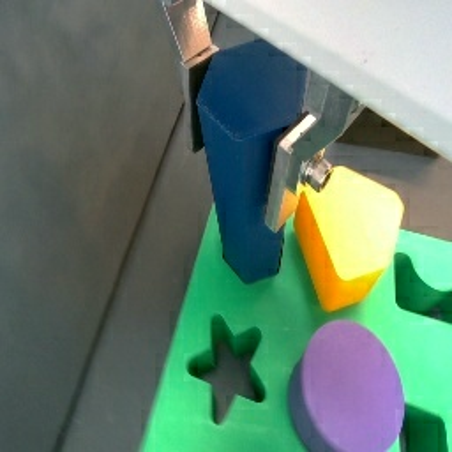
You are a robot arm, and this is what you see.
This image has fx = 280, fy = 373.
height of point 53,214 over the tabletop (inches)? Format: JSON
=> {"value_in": 2.4}
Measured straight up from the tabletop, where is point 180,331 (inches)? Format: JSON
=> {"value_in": 1.8}
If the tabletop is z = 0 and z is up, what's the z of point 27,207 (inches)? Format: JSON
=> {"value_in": 3.0}
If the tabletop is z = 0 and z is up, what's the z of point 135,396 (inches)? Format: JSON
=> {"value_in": 0.0}
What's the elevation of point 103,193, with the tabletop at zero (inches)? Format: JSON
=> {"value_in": 1.5}
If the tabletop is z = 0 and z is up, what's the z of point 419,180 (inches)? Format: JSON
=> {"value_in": 0.0}
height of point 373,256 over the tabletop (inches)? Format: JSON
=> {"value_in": 4.0}
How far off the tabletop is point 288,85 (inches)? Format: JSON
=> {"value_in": 6.8}
